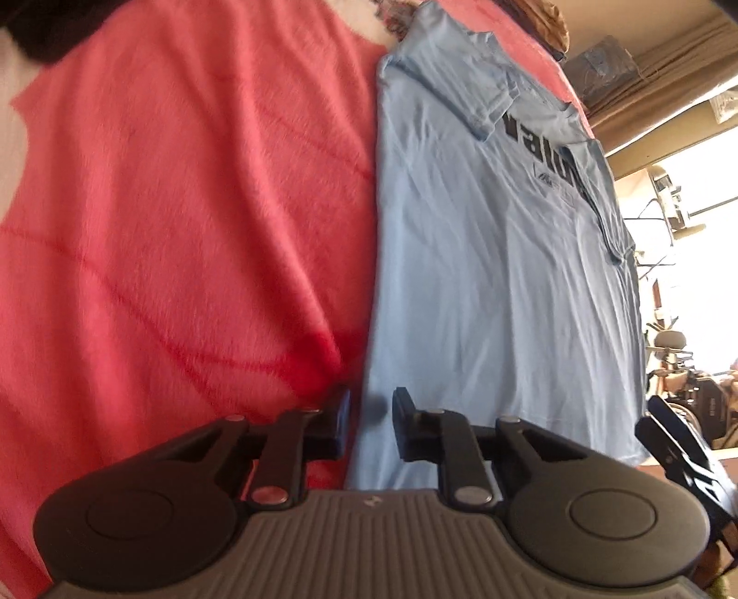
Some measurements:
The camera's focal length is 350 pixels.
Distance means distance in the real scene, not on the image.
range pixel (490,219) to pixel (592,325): 6.7 inches.
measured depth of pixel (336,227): 6.8 inches.
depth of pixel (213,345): 5.2 inches.
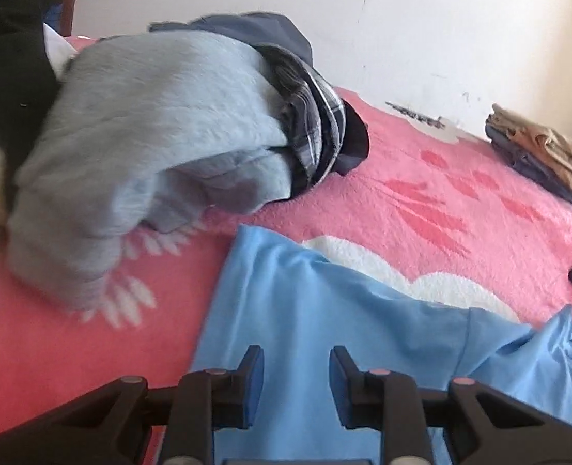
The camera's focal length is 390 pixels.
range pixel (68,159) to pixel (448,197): 15.5 inches.
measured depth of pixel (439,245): 12.9 inches.
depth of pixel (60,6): 53.7 inches.
